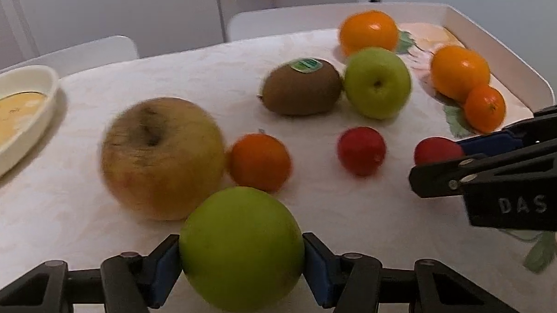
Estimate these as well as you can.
Question: Measured lengthwise in real life, which is shorter, the small red tomato located at (x=361, y=146) or the green apple located at (x=240, y=242)?
(a) the small red tomato
(b) the green apple
Answer: a

Question: What horizontal direction, left or right, takes the large apple located at (x=163, y=154) to the small red tomato located at (x=361, y=146) in this picture?
(a) right
(b) left
Answer: a

Question: If the small red tomato located at (x=361, y=146) had to go to where the green apple located at (x=240, y=242) is, what would the move be in the camera's left/right, up/down and forward/back directions?
(a) right: 7 centimeters, down: 4 centimeters, back: 9 centimeters
(b) left: 7 centimeters, up: 4 centimeters, back: 9 centimeters
(c) right: 7 centimeters, up: 4 centimeters, back: 9 centimeters
(d) left: 7 centimeters, down: 4 centimeters, back: 9 centimeters
Answer: d

Question: Picture-wise, does getting the green apple located at (x=240, y=242) to the large apple located at (x=163, y=154) require moving it down or up?
(a) up
(b) down
Answer: a

